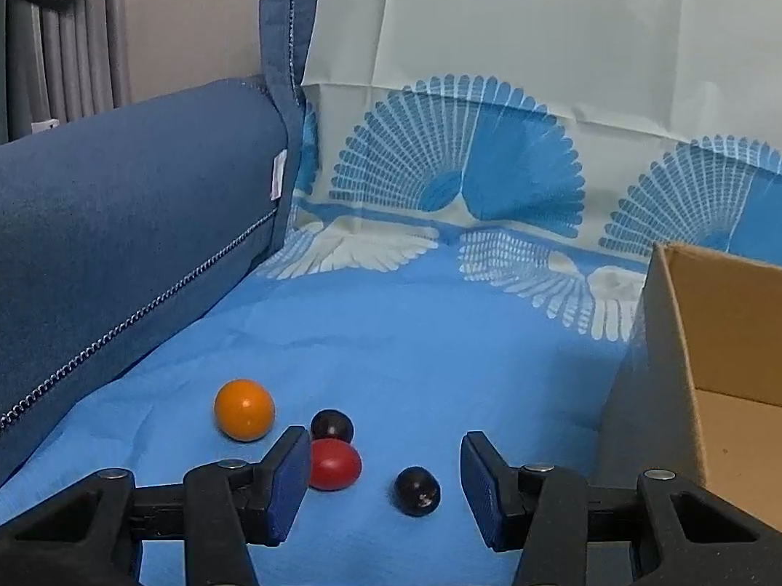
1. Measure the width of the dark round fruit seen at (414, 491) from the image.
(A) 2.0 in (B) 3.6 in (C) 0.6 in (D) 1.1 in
D
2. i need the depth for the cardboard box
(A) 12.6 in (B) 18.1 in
A
